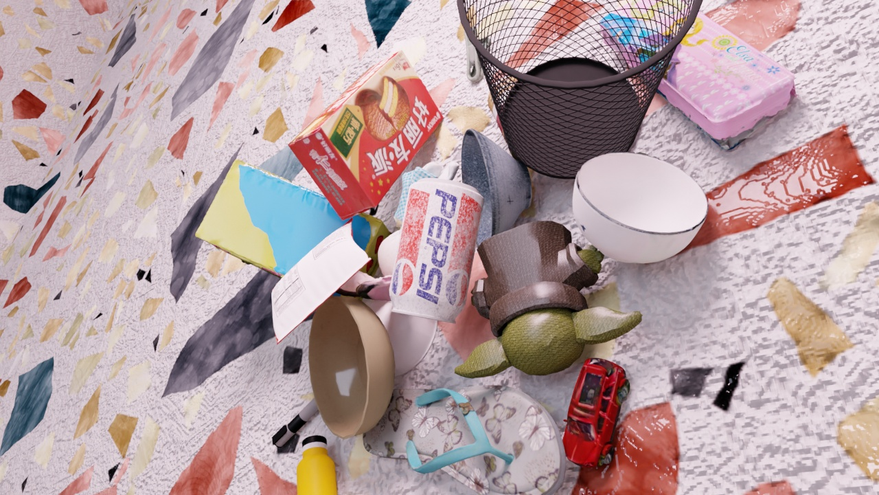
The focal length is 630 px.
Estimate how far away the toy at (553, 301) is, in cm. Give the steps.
Opposite edges: (477, 310), (638, 312)
Real size: about 15.3 cm
Size in the image = sqrt((638 - 477)^2 + (312 - 310)^2) = 161 px
Depth = focal length * real size / size in the image = 630 * 15.3 / 161 = 59.9 cm
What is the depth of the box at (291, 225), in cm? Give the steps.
Opposite edges: (213, 199), (377, 265)
Real size: about 22.9 cm
Size in the image = sqrt((377 - 213)^2 + (265 - 199)^2) = 177 px
Depth = focal length * real size / size in the image = 630 * 22.9 / 177 = 81.5 cm
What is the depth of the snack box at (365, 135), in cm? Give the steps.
Opposite edges: (318, 187), (425, 87)
Real size: about 18.6 cm
Size in the image = sqrt((425 - 318)^2 + (187 - 87)^2) = 146 px
Depth = focal length * real size / size in the image = 630 * 18.6 / 146 = 80.3 cm
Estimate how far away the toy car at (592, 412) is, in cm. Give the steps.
Opposite edges: (608, 360), (583, 466)
Real size: about 9.2 cm
Size in the image = sqrt((608 - 583)^2 + (466 - 360)^2) = 109 px
Depth = focal length * real size / size in the image = 630 * 9.2 / 109 = 53.2 cm
